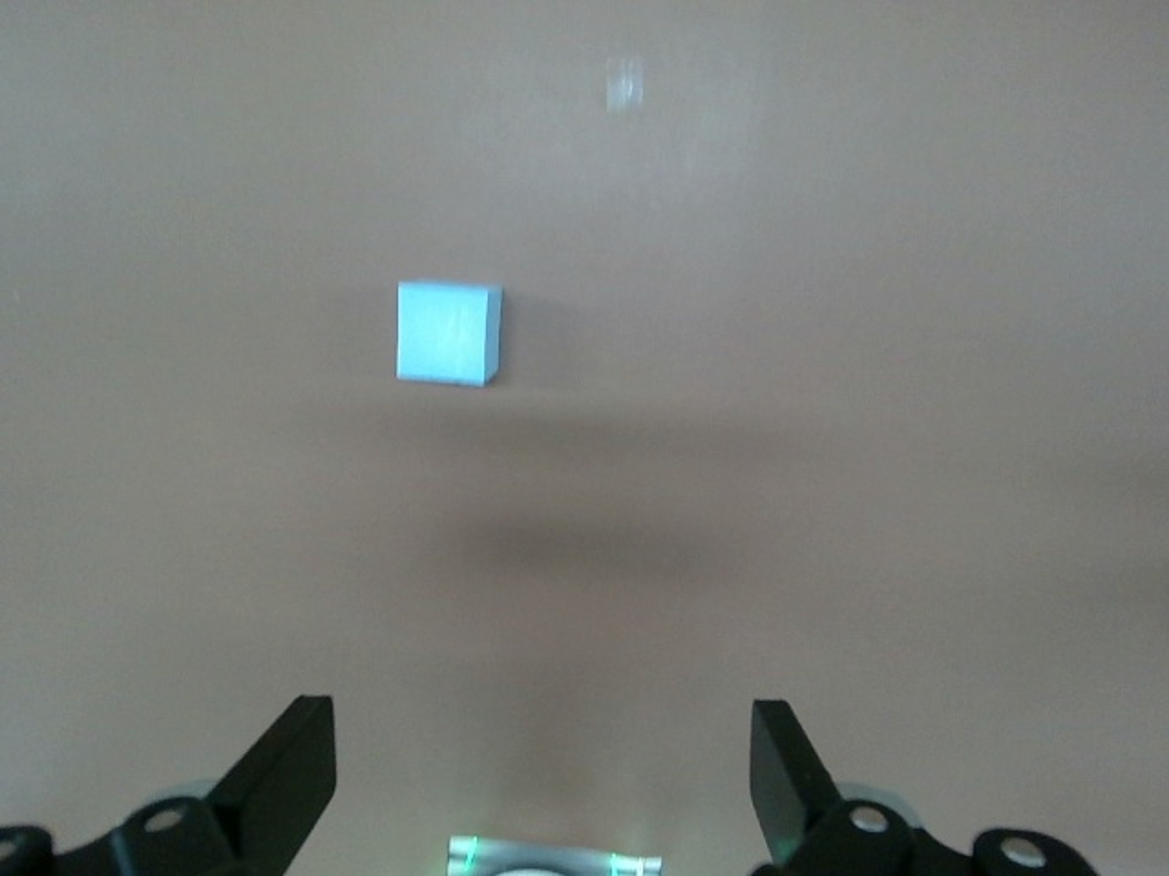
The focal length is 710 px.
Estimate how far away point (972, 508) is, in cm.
53.3
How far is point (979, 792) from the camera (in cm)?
59.2
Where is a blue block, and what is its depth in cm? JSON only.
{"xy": [448, 320], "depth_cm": 46.3}
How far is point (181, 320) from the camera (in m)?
0.52
